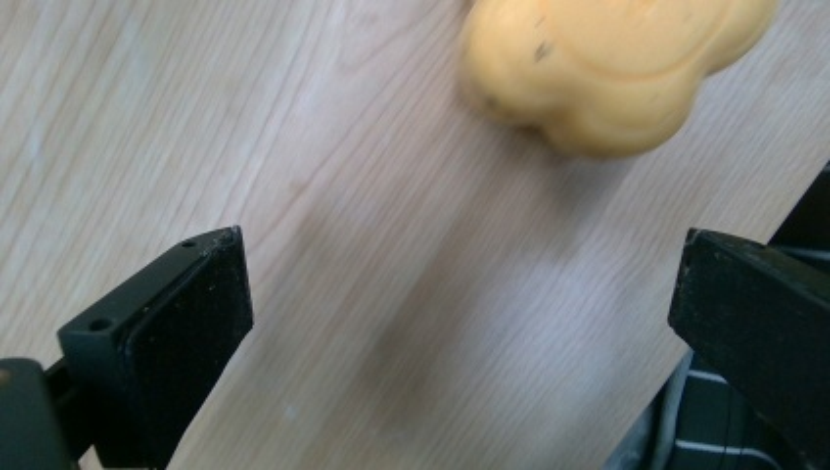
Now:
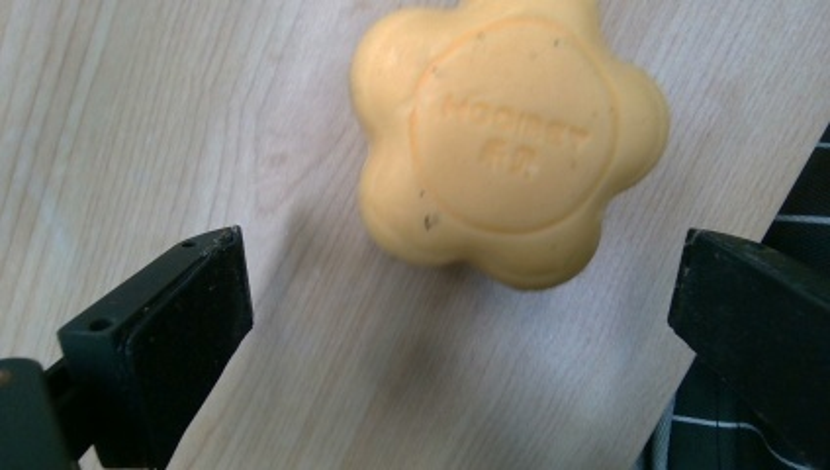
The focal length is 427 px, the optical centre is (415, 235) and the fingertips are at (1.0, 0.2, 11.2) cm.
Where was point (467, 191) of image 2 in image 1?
[584, 24]
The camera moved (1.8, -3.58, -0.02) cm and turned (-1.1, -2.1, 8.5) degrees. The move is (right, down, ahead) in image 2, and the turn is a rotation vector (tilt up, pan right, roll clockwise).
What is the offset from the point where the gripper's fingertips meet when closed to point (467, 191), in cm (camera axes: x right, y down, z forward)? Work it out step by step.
In image 1: (584, 24)
Lens distortion: small
With the camera's turn undone = (584, 24) rotated by (1.1, 2.1, -8.5) degrees = (569, -14)
Shift in y = -14 - 191 = -205 px
Pixels from centre = -14 - 235 = -249 px
Depth = (focal length · move down - pixels from centre · move ahead) / shift = (427 · (-3.58) - (-249) · (-0.02)) / (-205) = (-1528.66 - 4.98) / (-205) = -1533.64 / (-205) = 7.5 cm
Right of the camera = (x - centre x) · depth / focal length = (467 - 415) · 7.5 / 427 = 0.9 cm
Down from the camera = (y - centre y) · depth / focal length = (191 - 235) · 7.5 / 427 = -0.8 cm
From the fingertips = (right, down, depth) - fingertips = (0.9, -0.8, 7.5) - (1.0, 0.2, 11.2) = (-0.1, -1.0, -3.7) cm
Would the fingertips close on that exact spot? no
